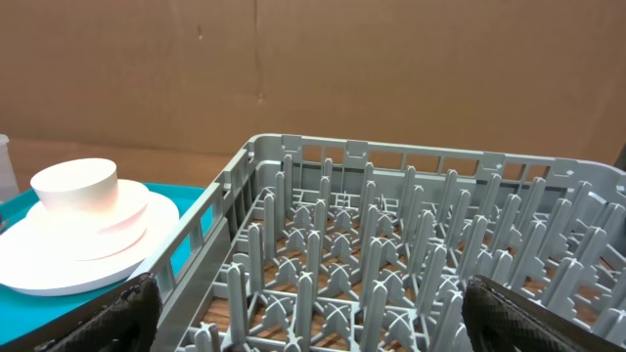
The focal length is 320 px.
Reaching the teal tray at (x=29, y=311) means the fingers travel 26.0 cm to the left, 16.5 cm down and 13.9 cm forward.
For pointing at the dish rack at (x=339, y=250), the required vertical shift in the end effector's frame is down.
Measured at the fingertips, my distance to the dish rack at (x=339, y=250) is 27.7 cm.
